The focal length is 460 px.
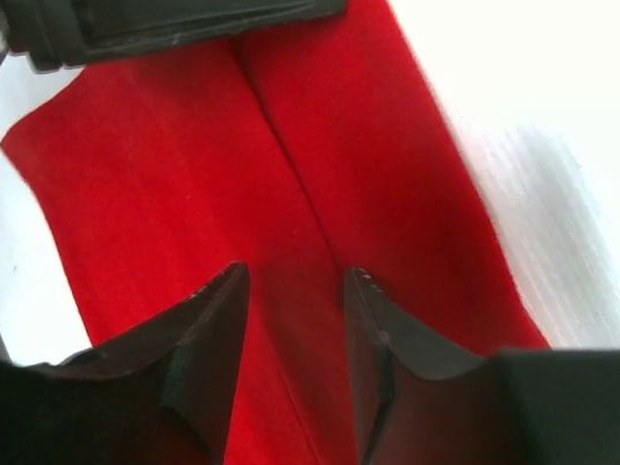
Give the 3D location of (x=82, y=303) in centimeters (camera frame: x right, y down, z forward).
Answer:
(-11.4, 3.6, 22.8)

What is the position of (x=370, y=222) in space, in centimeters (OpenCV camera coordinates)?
(1.9, -0.3, 14.6)

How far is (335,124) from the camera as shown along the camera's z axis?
147mm

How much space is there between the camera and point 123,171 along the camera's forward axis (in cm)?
19.8

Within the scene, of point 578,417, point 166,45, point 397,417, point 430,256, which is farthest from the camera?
point 430,256

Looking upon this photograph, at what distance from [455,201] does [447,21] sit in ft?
0.169

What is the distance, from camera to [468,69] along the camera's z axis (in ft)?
0.415

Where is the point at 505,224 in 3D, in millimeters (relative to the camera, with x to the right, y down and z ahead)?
(55, -2, 128)

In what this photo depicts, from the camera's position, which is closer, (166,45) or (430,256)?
(166,45)

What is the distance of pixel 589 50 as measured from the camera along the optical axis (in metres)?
0.111

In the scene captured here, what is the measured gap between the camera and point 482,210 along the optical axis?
12.9 cm

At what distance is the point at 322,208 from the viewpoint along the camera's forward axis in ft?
0.505

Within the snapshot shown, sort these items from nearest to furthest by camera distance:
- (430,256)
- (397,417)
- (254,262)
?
(397,417)
(430,256)
(254,262)

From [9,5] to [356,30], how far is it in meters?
0.091

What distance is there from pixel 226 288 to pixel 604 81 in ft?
0.356

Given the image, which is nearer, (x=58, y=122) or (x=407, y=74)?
(x=407, y=74)

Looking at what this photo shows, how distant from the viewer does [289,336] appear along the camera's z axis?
0.549 feet

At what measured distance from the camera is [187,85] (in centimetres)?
16.9

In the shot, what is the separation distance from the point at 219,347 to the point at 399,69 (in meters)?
0.094

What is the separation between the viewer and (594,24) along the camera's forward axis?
0.360 ft

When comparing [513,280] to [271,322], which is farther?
[271,322]

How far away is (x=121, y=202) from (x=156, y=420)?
0.156 m

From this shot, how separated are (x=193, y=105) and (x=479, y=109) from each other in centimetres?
10.2
